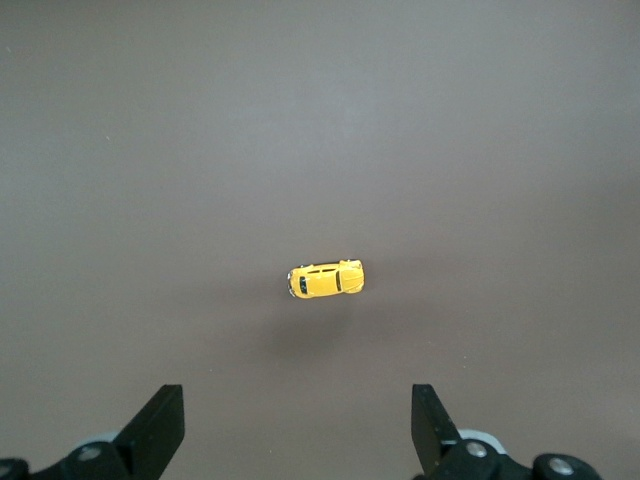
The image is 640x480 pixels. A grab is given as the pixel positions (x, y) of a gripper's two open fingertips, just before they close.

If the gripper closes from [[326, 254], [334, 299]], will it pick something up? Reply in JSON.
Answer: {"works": true}

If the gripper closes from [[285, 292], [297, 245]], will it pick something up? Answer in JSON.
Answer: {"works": false, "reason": "slips"}

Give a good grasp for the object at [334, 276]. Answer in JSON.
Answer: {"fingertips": [[323, 257], [327, 298]]}

